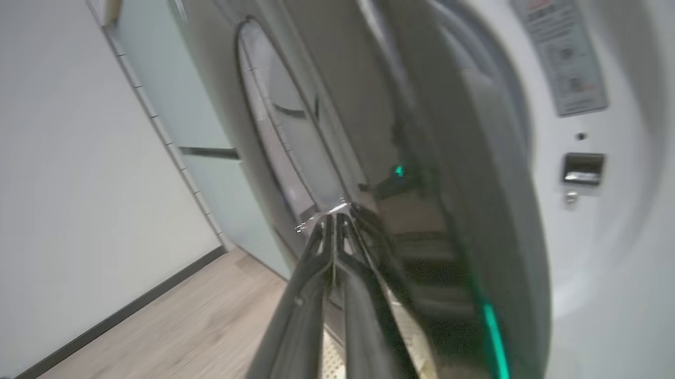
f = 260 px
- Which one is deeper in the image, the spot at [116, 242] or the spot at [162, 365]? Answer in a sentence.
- In this photo, of the spot at [162, 365] and the spot at [116, 242], the more distant one is the spot at [116, 242].
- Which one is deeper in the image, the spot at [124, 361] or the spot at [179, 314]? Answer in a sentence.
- In this photo, of the spot at [179, 314] and the spot at [124, 361], the more distant one is the spot at [179, 314].
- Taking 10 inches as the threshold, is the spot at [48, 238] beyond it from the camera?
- yes
